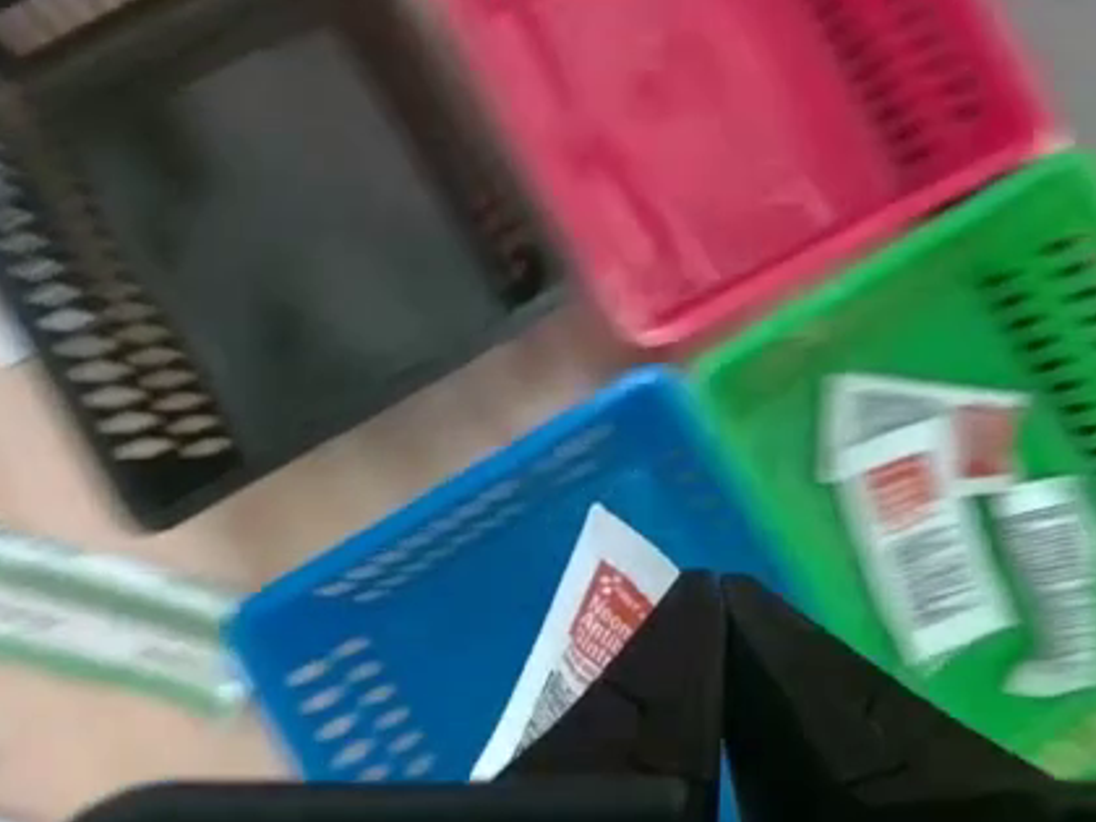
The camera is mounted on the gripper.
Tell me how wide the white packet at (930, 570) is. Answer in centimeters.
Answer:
3.4 cm
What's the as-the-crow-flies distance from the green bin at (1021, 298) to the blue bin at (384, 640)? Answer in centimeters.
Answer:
19.8 cm
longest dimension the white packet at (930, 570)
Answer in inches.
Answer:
2.5 in
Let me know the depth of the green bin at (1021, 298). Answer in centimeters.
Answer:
23.3 cm
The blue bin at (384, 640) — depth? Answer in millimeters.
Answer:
230 mm
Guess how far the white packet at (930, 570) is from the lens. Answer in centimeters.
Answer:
23.4 cm
